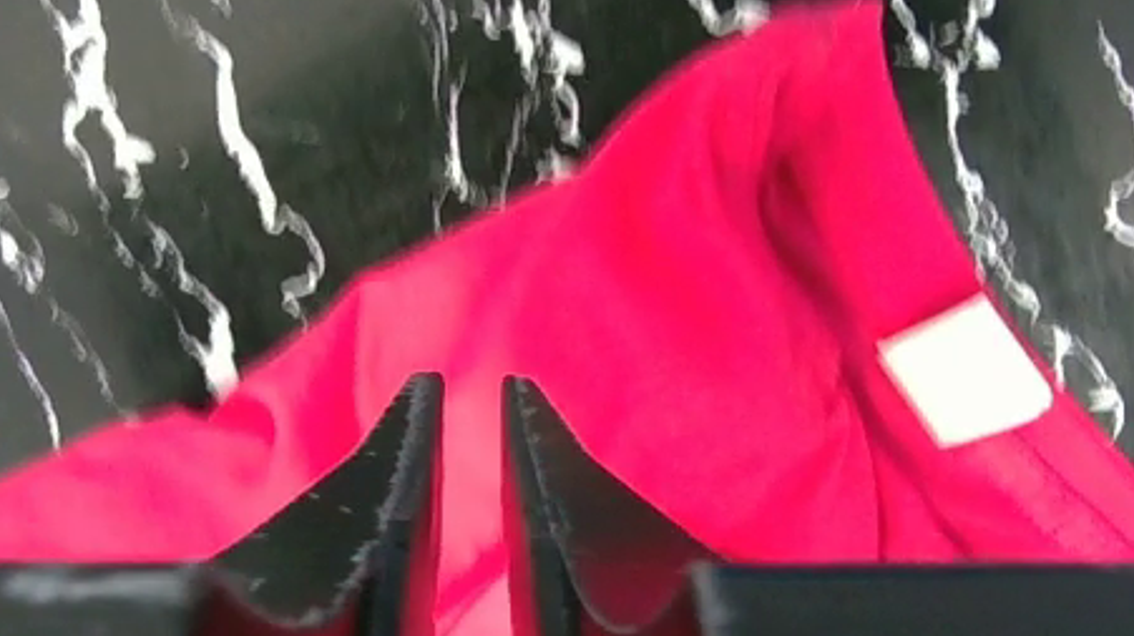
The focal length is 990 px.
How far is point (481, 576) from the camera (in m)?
0.25
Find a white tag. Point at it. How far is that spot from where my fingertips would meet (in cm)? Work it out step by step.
Where the fingertips would meet: pixel (468, 400), depth ≈ 14.9 cm
White tag: pixel (959, 368), depth ≈ 21.7 cm
Ahead = object depth - fingertip depth = 21.7 - 14.9 = 6.8 cm
Right of the fingertips ≈ 10.8 cm
Down from the fingertips ≈ 0.2 cm
Distance = sqrt(ahead^2 + right^2 + down^2) = sqrt(6.8^2 + 10.8^2 + 0.2^2) = 12.8 cm
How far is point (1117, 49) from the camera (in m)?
0.21
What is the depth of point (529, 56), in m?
0.26
